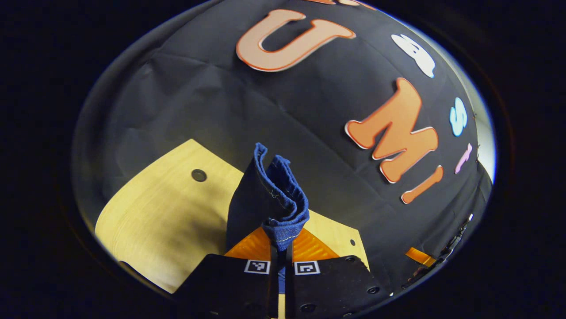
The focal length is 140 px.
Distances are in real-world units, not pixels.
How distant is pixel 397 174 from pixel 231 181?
0.698 metres

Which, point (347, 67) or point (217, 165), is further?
point (217, 165)

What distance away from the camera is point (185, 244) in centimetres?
22.2

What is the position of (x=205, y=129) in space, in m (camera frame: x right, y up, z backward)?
(-0.296, 0.144, -0.476)

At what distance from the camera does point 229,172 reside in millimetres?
559

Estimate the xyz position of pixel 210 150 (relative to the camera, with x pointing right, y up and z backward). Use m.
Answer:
(-0.308, 0.057, -0.545)

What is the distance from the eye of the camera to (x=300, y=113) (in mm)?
389

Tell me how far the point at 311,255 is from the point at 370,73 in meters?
0.468

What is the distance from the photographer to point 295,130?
0.426 meters

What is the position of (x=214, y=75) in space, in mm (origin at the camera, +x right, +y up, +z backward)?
(-219, 317, -337)

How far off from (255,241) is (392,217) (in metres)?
1.026

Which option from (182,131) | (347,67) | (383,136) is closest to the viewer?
(347,67)

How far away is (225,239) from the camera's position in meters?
0.314

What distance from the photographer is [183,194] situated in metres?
0.336

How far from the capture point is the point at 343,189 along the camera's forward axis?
21.95 inches

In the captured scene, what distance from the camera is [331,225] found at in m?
0.709

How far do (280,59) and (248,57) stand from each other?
91 millimetres

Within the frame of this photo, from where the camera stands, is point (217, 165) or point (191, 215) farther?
point (217, 165)

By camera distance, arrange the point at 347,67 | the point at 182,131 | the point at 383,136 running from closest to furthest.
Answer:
the point at 347,67 → the point at 383,136 → the point at 182,131

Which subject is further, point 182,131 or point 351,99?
point 182,131

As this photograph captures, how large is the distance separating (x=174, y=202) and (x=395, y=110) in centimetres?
73.0

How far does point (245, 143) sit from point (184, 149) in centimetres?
25.8

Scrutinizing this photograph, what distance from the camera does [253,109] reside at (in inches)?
15.90
